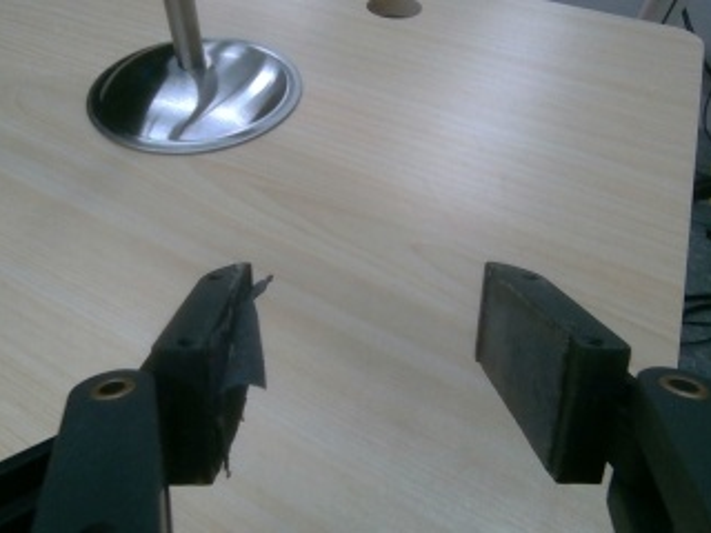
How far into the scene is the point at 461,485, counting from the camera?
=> 18.7 cm
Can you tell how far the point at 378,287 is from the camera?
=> 24.2 cm
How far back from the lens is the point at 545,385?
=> 7.9 cm
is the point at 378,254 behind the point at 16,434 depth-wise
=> yep
